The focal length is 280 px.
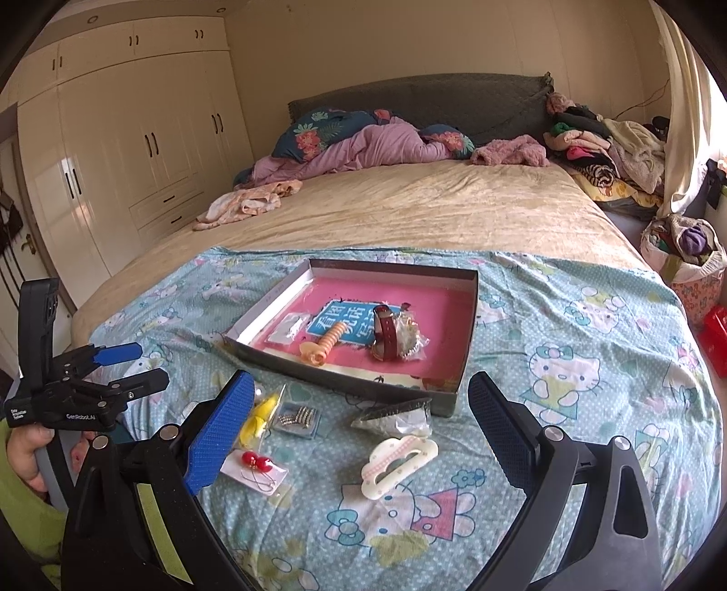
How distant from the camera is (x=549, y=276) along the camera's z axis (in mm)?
395

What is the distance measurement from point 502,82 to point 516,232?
1.66m

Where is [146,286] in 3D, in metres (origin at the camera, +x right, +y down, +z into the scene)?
(-0.676, -0.037, 0.687)

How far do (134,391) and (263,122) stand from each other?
305.9cm

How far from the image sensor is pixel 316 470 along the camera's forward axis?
0.753 ft

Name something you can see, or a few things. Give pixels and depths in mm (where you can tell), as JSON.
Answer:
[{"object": "sheet", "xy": [568, 355], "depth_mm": 260}, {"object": "wardrobe", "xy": [136, 150]}, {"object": "white cloud hair clip", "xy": [399, 459], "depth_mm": 211}, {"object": "small silver-bead packet", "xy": [298, 416], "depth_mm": 261}, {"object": "orange spiral hair tie", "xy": [324, 346]}, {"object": "shallow dark box", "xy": [346, 380], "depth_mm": 270}]

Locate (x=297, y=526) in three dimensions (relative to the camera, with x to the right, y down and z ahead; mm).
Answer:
(-57, 203, 182)

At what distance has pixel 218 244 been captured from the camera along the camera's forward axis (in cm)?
84.5

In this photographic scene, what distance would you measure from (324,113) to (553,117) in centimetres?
149.6

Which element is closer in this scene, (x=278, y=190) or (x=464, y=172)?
(x=464, y=172)

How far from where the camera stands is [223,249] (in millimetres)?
723

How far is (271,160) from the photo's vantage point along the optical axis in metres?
1.40

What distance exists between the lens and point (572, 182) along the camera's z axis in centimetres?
84.6

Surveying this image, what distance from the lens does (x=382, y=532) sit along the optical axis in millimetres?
170

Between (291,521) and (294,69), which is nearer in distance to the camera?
(291,521)

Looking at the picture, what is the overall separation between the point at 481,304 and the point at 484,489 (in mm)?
262

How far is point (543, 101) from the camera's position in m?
1.23

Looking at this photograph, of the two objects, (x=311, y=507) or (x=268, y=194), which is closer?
(x=311, y=507)
